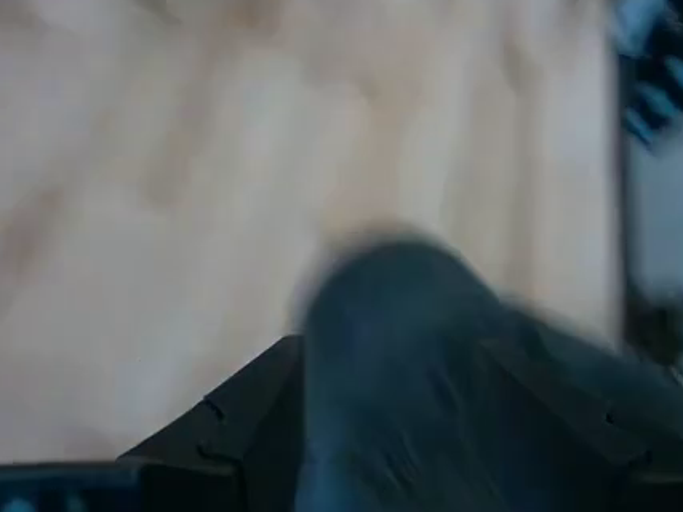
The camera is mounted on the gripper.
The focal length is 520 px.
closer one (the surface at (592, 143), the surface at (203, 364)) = the surface at (203, 364)
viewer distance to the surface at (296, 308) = 31 cm
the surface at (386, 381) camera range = 27 cm
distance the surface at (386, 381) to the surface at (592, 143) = 30 cm
